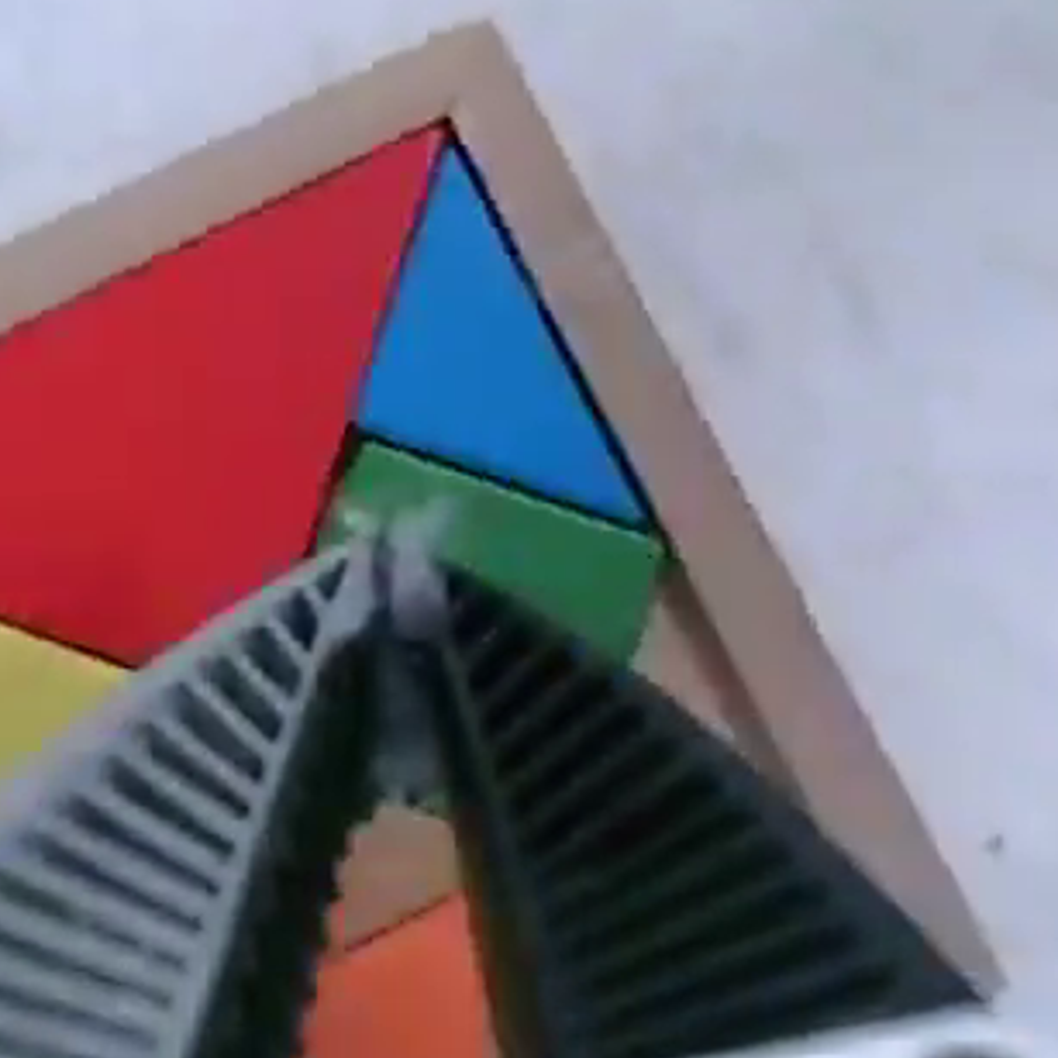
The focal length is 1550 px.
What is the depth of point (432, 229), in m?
0.174
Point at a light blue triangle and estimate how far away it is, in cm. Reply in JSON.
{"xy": [470, 387], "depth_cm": 17.1}
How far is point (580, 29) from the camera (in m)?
0.186
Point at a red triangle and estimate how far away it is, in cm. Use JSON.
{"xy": [112, 466], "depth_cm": 17.0}
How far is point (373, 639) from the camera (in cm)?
11.9
